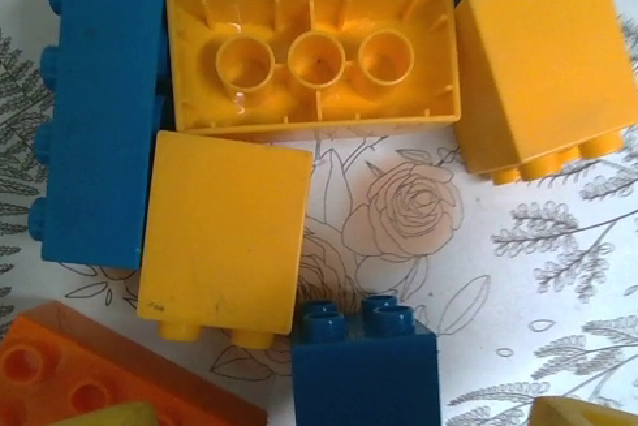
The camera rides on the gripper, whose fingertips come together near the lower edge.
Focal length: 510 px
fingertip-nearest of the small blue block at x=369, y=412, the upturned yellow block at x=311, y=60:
small blue block
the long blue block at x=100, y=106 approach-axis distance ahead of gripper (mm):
31
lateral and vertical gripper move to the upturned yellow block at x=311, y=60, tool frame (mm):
7 to the left, 57 up
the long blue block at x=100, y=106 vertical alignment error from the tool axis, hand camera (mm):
52 up
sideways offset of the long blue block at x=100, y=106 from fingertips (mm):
48 to the left
